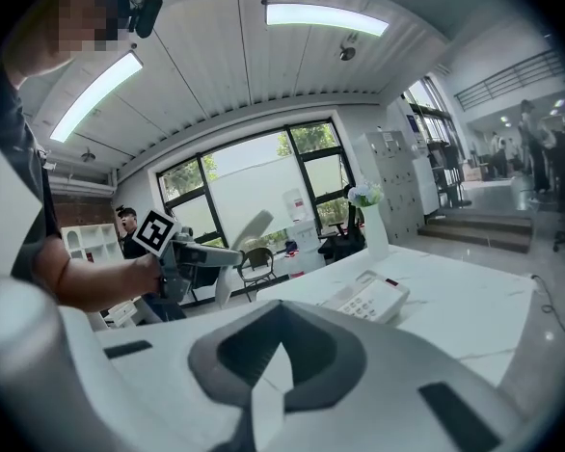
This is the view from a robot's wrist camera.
| lens-to-surface at <323, 166> distance (feet) | 9 |
| direct distance the surface at <218, 101>–the raised handset located at <235, 246> (feet) | 8 |
